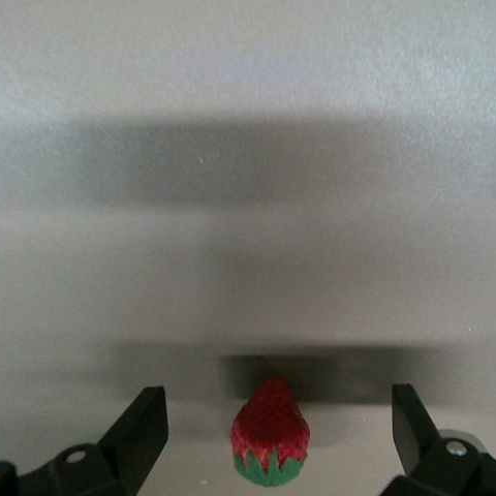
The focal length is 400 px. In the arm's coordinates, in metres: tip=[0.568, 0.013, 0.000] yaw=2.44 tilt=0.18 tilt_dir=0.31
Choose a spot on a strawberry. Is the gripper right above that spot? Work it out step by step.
Strawberry: at (270, 434)
Where the gripper would land: (280, 395)
Error right in the picture ≈ -0.002 m
Error up in the picture ≈ -0.004 m
Picture right, in the arm's axes = (cos(yaw), sin(yaw)) = (cos(2.44), sin(2.44)) = (-0.764, 0.645)
Picture up, in the arm's axes = (-sin(yaw), cos(yaw)) = (-0.645, -0.764)
Move = error right × picture right + error up × picture up = -0.002 × (-0.764, 0.645) + (-0.004) × (-0.645, -0.764) = (0.004, 0.002) m
Goal = tip + move = (0.568, 0.013) + (0.004, 0.002) = (0.572, 0.015) m
Length of the move = √(0.004² + 0.002²) = 0.004 m
Lined up (within 0.02 m)? 0.004 < 0.02, so yes
